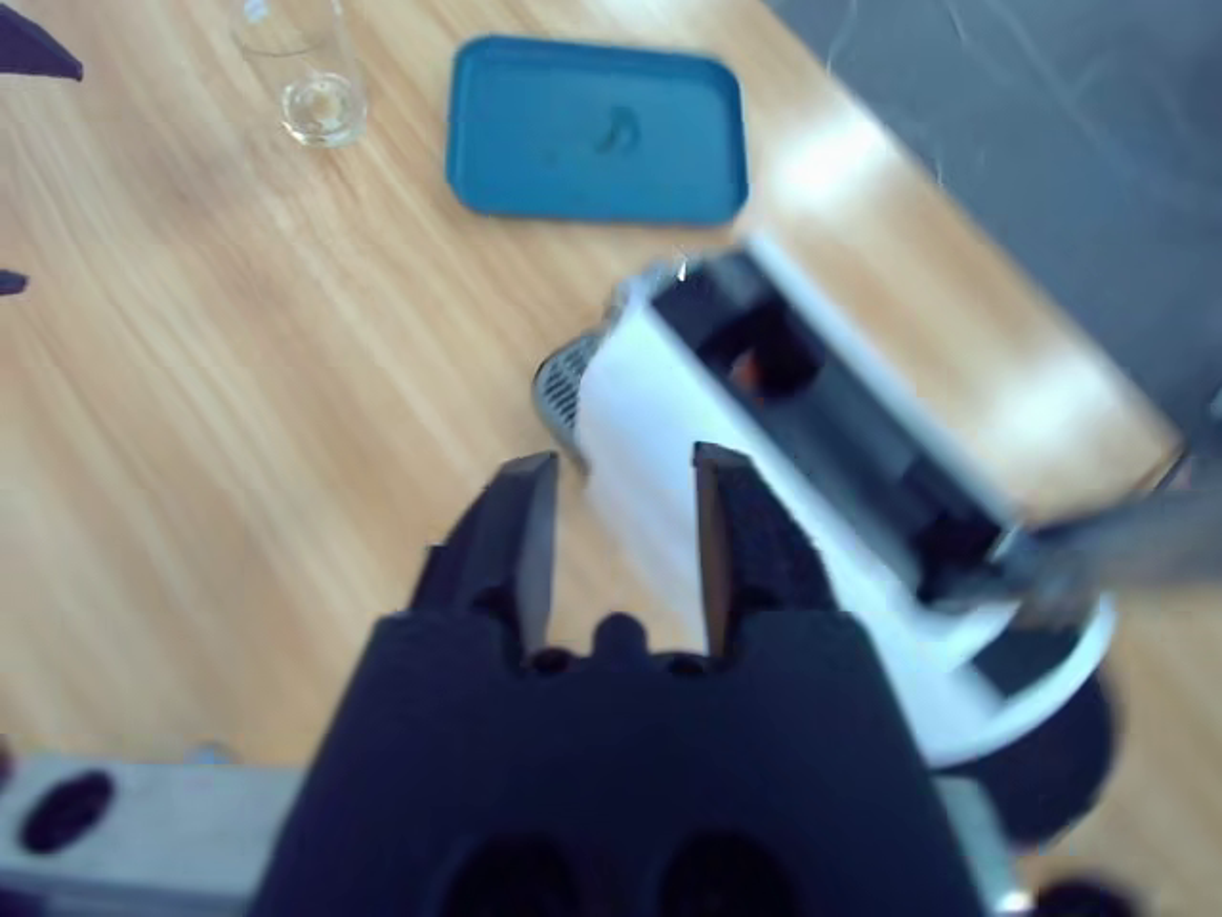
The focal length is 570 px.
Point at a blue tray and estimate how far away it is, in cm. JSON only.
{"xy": [566, 132], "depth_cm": 46.1}
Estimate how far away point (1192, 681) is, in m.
0.410
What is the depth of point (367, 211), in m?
0.428
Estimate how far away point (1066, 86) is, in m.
1.572
